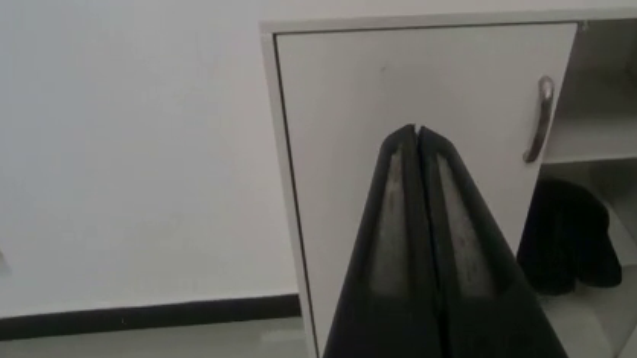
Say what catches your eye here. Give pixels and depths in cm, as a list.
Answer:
- closed door [409,83]: 38.2 cm

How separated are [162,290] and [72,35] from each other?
496 mm

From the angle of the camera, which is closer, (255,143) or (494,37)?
(494,37)

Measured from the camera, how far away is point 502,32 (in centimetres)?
35.9

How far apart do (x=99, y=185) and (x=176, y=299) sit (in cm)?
29.0

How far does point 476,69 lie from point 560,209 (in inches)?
16.85

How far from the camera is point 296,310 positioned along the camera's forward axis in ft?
3.273

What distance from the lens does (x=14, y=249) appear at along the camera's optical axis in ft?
2.881

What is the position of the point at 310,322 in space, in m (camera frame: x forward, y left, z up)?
(0.576, 0.008, -0.163)

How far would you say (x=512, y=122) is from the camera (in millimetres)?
412

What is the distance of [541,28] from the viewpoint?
357 millimetres

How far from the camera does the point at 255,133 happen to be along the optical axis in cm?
73.7

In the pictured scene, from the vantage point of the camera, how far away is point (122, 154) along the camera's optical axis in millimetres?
758

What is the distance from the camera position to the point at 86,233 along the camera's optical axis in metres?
0.862

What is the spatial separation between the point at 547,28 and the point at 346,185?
8.24 inches

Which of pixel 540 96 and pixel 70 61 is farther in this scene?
pixel 70 61

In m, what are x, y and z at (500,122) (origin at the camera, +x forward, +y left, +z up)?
(0.411, -0.156, 0.048)

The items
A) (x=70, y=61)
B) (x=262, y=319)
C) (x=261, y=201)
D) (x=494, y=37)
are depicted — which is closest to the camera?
(x=494, y=37)
